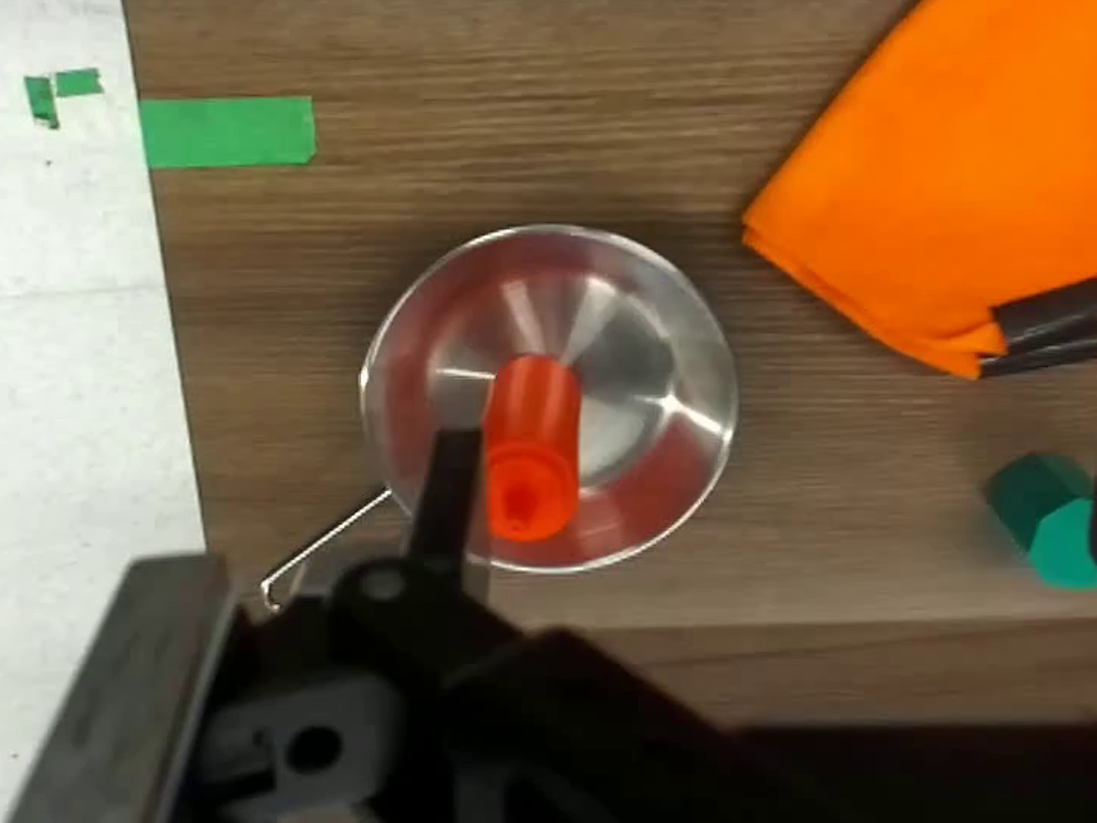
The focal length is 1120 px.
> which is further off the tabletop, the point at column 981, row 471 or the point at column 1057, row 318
the point at column 1057, row 318
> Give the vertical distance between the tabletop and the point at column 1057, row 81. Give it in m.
0.018 meters
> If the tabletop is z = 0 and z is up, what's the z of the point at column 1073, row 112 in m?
0.017 meters
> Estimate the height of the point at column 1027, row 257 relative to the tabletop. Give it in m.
0.017 meters
